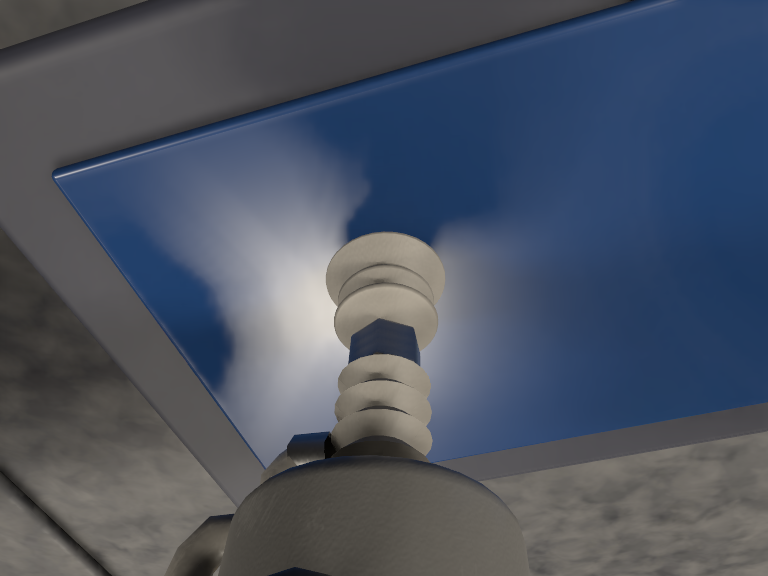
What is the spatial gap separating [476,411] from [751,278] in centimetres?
6.9

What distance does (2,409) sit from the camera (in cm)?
59.8

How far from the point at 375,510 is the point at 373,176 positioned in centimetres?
6.3

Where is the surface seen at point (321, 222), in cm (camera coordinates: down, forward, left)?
(-1.3, 11.6, 1.2)

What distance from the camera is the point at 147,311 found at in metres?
0.134

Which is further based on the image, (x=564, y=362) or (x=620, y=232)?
(x=564, y=362)

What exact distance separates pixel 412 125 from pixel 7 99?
0.069 meters

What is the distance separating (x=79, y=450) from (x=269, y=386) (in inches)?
23.38

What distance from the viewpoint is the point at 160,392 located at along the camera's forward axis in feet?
0.497

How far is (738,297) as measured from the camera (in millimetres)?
131

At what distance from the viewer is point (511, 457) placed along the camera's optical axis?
0.173m

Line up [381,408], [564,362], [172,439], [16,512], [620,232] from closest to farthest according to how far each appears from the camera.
[381,408] → [620,232] → [564,362] → [172,439] → [16,512]

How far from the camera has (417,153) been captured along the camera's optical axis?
0.107 metres

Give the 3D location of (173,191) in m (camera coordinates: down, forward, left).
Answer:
(-0.018, 0.111, 0.039)

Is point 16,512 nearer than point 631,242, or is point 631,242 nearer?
point 631,242

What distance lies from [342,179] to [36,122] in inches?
2.13

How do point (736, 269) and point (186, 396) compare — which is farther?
point (186, 396)

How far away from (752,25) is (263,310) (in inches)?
4.03

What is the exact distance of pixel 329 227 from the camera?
11.7 cm

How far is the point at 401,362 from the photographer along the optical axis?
0.099 m

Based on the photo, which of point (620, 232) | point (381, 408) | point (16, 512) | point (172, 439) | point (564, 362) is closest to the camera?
point (381, 408)

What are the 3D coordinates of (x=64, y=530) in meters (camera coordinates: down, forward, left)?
(0.304, 0.755, 0.401)

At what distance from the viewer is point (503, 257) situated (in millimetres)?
123
